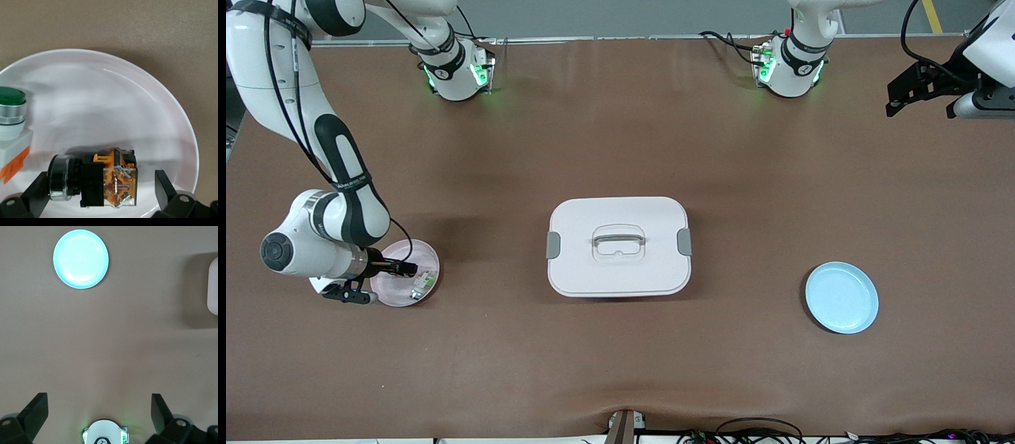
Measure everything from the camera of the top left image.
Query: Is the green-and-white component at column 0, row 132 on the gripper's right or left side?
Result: left
